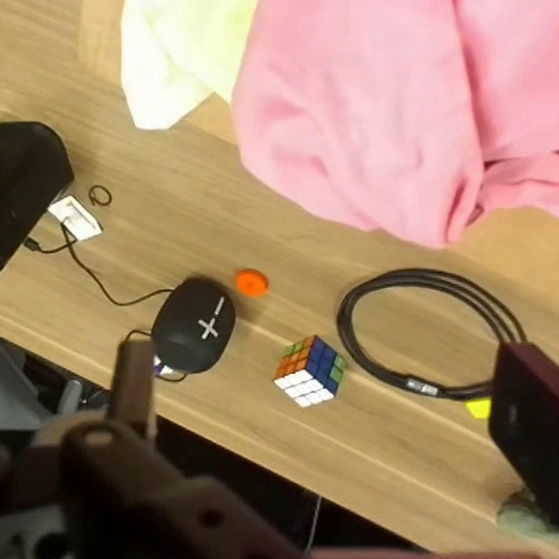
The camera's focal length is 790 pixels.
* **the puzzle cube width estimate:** 82 millimeters
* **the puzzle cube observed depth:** 986 millimeters
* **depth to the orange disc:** 976 millimeters
